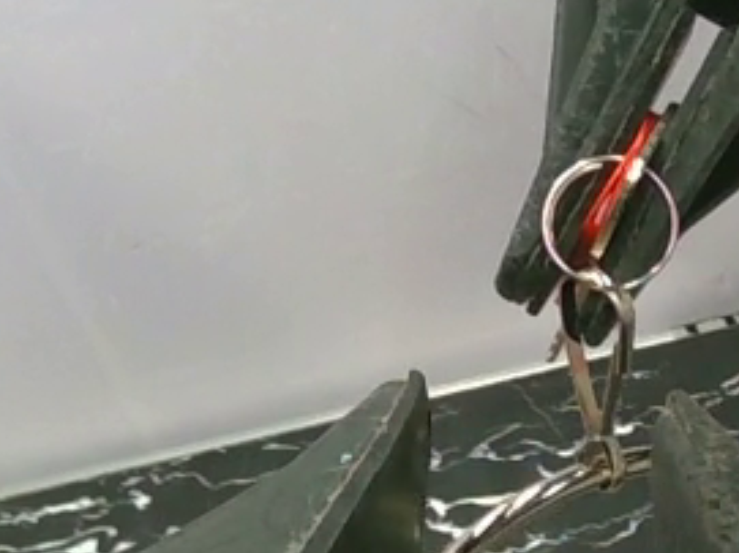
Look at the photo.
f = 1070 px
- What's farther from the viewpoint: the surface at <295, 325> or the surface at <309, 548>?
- the surface at <295, 325>
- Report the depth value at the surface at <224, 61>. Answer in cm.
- 69.5 centimetres
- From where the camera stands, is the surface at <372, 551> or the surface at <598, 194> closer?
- the surface at <372, 551>
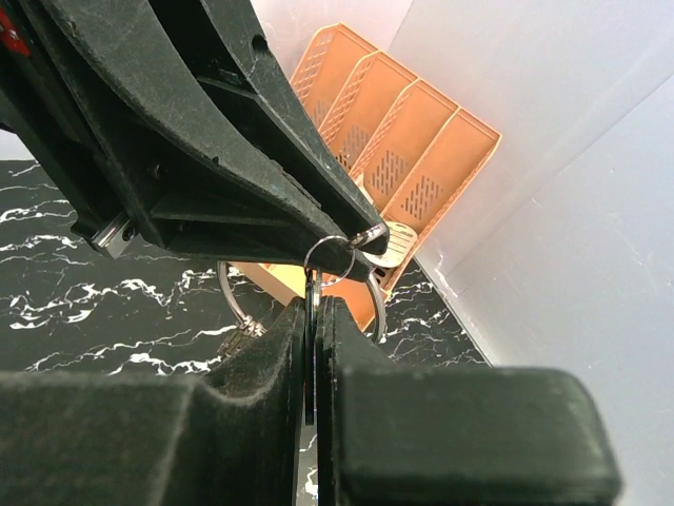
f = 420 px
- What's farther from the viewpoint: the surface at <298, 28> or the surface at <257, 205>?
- the surface at <298, 28>
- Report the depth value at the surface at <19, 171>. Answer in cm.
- 58.4 centimetres
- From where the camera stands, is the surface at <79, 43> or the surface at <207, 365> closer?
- the surface at <79, 43>
